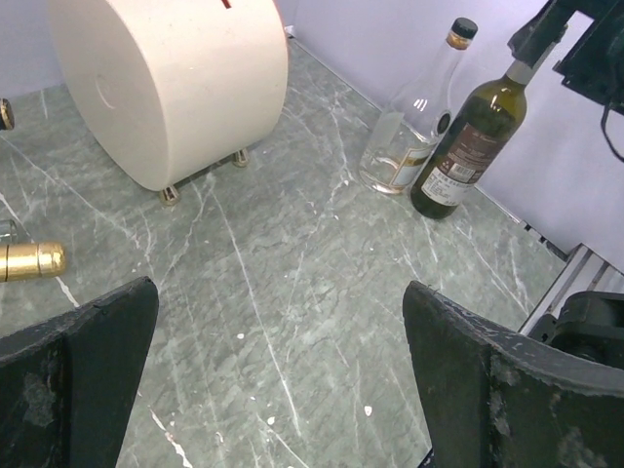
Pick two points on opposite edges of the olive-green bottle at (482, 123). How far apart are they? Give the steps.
Physical span ≈ 6.9 cm
Edge pixels: (461, 108), (507, 141)
Span in pixels = sqrt((507 - 461)^2 + (141 - 108)^2) = 57 px
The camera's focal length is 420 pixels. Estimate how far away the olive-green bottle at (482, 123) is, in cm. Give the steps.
Depth = focal length * physical span / span in pixels = 420 * 6.9 / 57 = 50.8 cm
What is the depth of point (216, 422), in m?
0.412
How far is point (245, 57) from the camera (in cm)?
42.9
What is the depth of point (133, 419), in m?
0.396
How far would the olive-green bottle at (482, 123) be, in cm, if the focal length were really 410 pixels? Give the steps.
Depth = focal length * physical span / span in pixels = 410 * 6.9 / 57 = 49.6 cm
